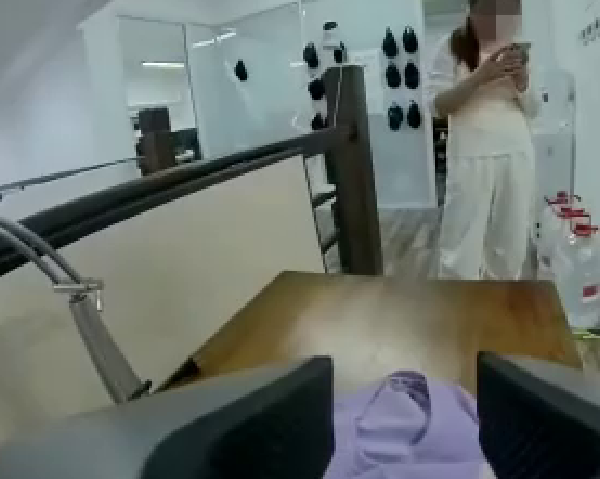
(1) depth from camera for pixel (460, 250)
(in m) Reply in plain English.
Solution: The depth is 1.25 m.
(2) depth of pixel (371, 230)
(in m) Reply in plain English.
Solution: I'd say 1.56 m.
(3) What's the camera depth reading for pixel (174, 22), in m? Reply in plain English.
Solution: The depth is 3.31 m.
(4) I'd like the distance from the camera to pixel (393, 16). (in m) Reply in plain English.
Solution: 2.69 m from the camera.
(5) Pixel (475, 356) or pixel (562, 109), which one's closer? Reply in plain English.
Solution: That would be pixel (475, 356).
